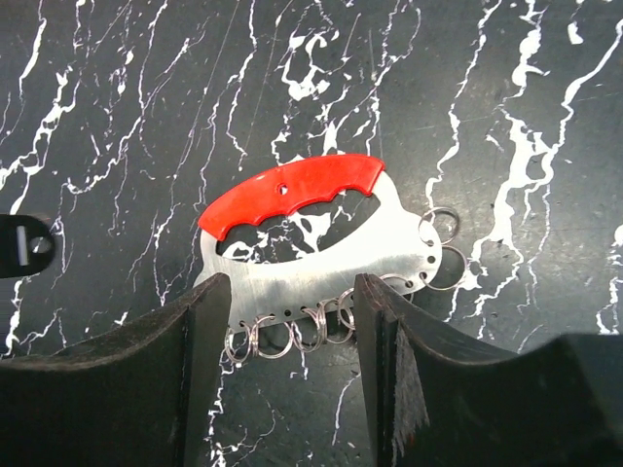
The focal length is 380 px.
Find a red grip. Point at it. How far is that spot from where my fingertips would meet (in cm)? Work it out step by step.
Where the fingertips would meet: pixel (291, 280), depth ≈ 14.9 cm
Red grip: pixel (284, 189), depth ≈ 22.7 cm
Forward = object depth − fingertip depth = 22.7 − 14.9 = 7.8 cm
Right of the fingertips ≈ -0.8 cm
Down from the fingertips ≈ -4.5 cm
Total distance = √(forward² + right² + down²) = √(7.8² + (-0.8)² + (-4.5)²) = 9.0 cm
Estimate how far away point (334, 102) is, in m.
0.221
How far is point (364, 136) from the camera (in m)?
0.215
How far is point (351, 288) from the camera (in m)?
0.213
